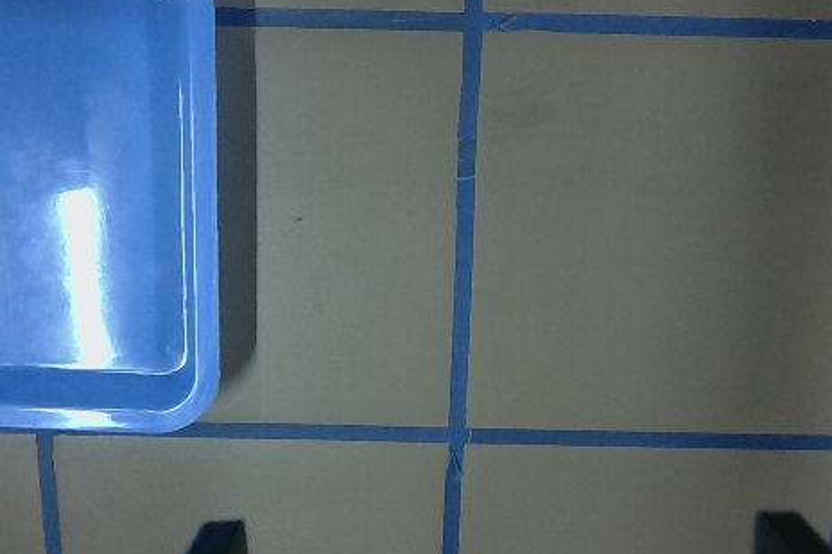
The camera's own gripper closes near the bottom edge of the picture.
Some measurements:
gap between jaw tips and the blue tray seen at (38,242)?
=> 15.4 in
